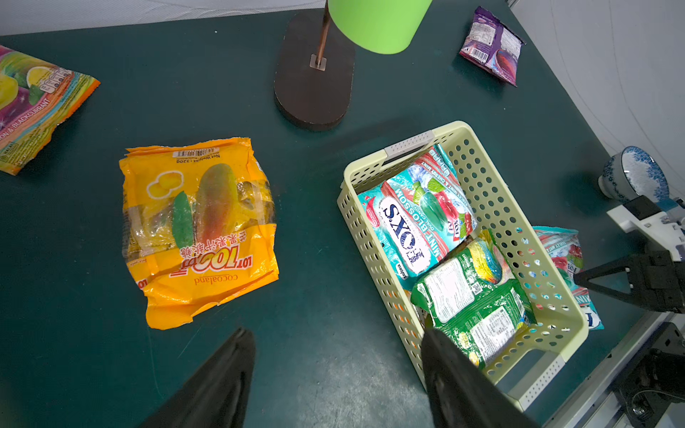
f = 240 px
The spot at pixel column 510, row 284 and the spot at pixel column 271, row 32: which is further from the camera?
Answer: The spot at pixel column 271, row 32.
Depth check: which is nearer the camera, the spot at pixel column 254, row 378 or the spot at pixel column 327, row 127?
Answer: The spot at pixel column 254, row 378.
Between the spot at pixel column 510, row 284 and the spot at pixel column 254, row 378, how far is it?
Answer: 336mm.
